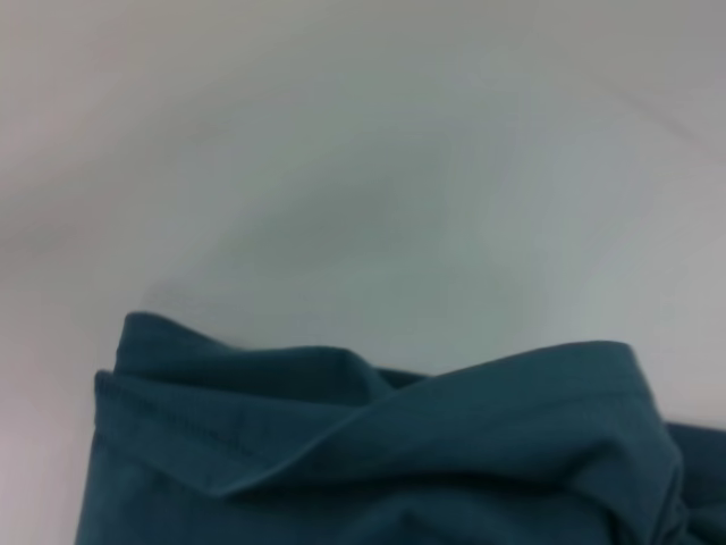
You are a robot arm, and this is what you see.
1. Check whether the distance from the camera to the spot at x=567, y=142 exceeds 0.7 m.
nope
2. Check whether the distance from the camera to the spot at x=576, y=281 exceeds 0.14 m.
yep
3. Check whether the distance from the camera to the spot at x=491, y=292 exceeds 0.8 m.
nope
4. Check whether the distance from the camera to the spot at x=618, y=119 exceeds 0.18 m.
yep
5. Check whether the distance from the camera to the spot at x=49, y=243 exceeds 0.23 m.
yep
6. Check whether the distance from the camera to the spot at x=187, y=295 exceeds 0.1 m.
yep
